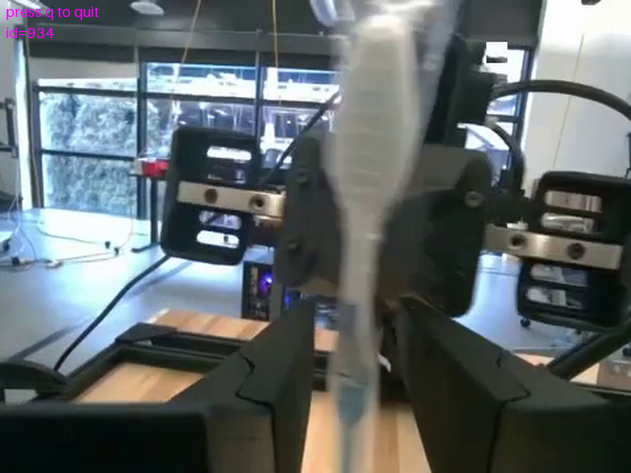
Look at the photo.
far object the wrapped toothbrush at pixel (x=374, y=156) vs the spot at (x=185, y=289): The spot at (x=185, y=289)
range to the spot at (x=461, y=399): 0.07 meters
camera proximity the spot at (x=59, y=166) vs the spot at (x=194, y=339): The spot at (x=194, y=339)
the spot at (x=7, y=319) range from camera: 2.56 meters
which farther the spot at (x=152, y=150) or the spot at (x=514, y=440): The spot at (x=152, y=150)
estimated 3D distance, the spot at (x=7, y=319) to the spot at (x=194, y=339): 2.61 meters
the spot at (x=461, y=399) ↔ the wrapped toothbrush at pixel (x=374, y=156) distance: 0.05 meters
